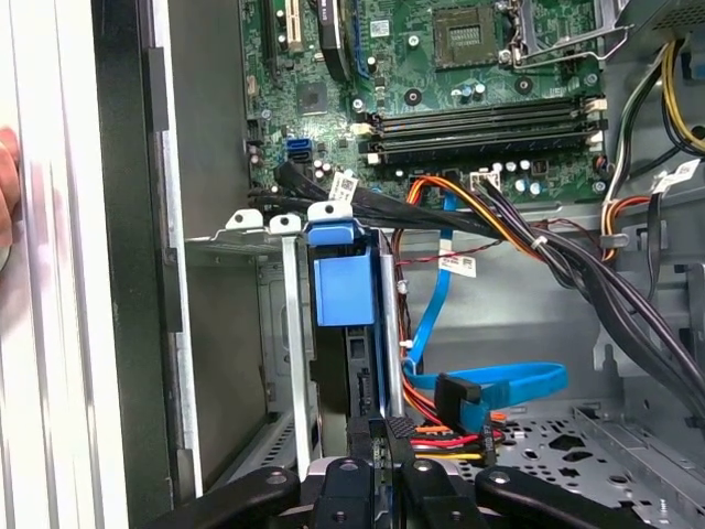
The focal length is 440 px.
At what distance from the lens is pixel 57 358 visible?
0.357 metres

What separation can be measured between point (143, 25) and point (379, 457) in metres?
0.177

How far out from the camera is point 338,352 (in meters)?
0.173

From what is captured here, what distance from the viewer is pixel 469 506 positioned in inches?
3.57

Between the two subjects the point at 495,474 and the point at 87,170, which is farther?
the point at 87,170

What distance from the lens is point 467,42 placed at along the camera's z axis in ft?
0.984

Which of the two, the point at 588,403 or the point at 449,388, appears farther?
the point at 588,403

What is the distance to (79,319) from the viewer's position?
0.354m

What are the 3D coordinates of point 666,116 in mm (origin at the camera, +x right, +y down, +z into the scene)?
(195, -94, 266)

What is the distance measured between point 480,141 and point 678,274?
159 mm

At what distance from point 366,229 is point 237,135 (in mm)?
153

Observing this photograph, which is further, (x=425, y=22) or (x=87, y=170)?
(x=87, y=170)

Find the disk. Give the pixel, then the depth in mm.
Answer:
[345,288], 168 mm

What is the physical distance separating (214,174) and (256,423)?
0.165 meters

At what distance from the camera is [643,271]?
0.238 m

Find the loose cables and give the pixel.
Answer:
(519,237)

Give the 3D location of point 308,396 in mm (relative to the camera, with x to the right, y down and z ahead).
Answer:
(-16, 51, 176)

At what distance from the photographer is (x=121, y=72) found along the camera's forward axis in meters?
0.160

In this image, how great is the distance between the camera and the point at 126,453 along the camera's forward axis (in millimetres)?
160
